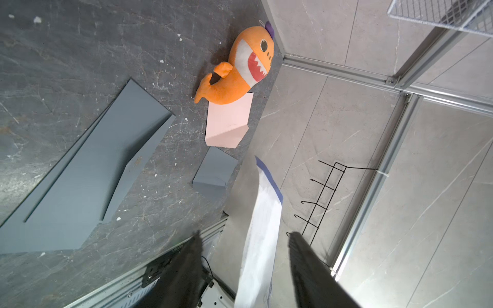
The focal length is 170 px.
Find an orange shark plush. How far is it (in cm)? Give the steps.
Position in the image: (247, 67)
Opposite edges: (213, 102), (273, 29)
Size in the image = √((273 - 213)² + (102 - 29)²) = 94 px
True size ≈ 21.4 cm
Depth = focal length × true size / size in the image = 170 × 21.4 / 94 = 38.7 cm
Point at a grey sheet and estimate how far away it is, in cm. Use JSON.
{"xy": [218, 165], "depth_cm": 58.0}
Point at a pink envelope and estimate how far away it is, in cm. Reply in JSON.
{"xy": [226, 128], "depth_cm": 53.7}
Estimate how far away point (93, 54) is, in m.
0.216
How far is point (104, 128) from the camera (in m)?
0.255
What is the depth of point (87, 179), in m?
0.262
